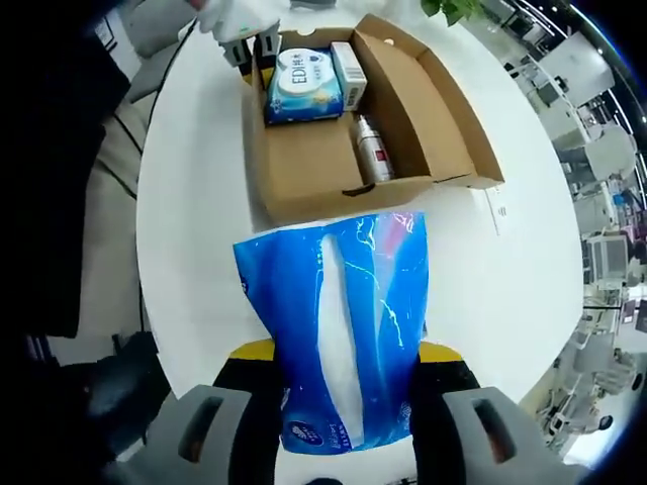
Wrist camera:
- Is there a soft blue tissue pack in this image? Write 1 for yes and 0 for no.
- 1
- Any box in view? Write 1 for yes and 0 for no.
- 1
